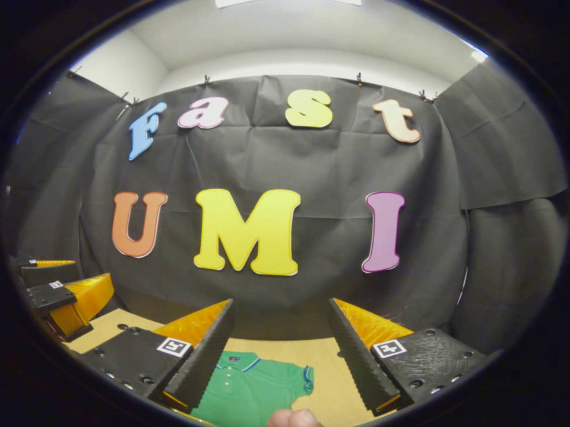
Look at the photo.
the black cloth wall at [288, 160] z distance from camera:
659 mm
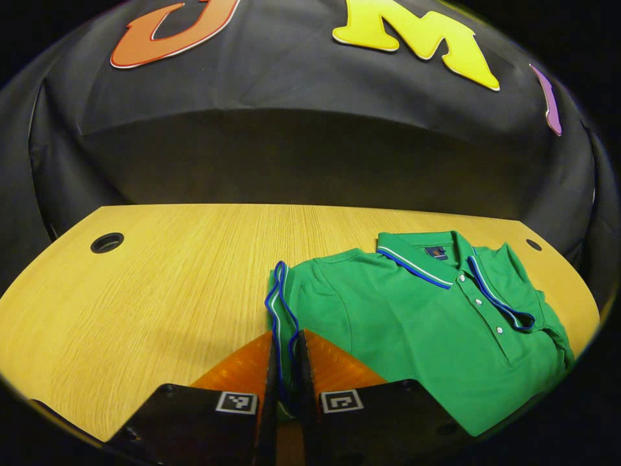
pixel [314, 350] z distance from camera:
112 mm
